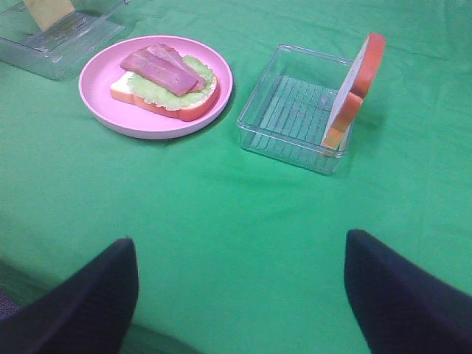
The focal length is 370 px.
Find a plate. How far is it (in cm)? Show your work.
Location: (128, 119)
Opposite edges: (79, 87), (231, 87)
Size in the image = 231 - 79 = 152 px
Physical size: about 20.2 cm
Distance = focal length * physical size / size in the image = 370 * 20.2 / 152 = 49.2 cm
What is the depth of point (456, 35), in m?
0.69
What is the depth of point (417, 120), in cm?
52.8
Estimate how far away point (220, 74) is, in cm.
53.5
